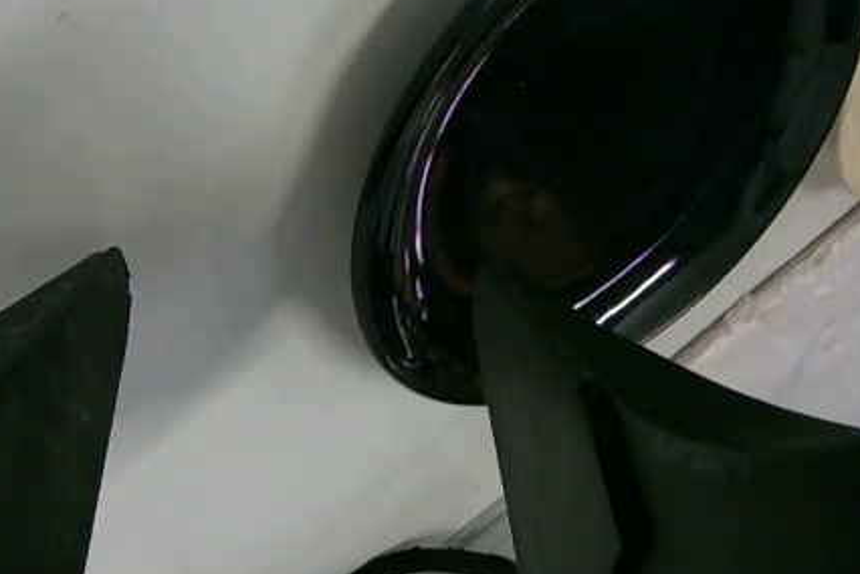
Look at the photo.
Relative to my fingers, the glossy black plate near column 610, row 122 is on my right.
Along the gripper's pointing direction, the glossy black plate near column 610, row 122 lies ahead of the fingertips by 2.1 inches.
